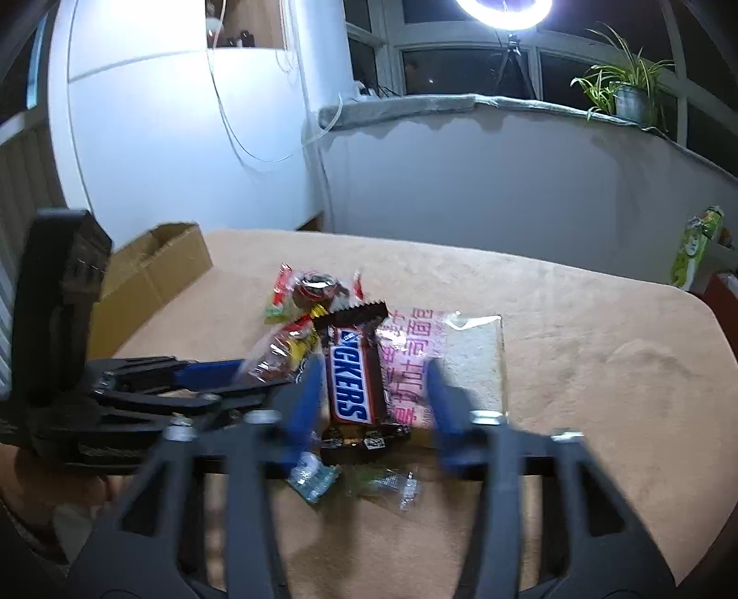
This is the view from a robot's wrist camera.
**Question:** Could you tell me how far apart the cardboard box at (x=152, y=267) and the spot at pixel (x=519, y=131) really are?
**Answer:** approx. 726 millimeters

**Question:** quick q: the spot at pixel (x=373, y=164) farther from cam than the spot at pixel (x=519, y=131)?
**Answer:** yes

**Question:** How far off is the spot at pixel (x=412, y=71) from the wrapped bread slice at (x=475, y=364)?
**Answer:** approx. 1507 millimeters

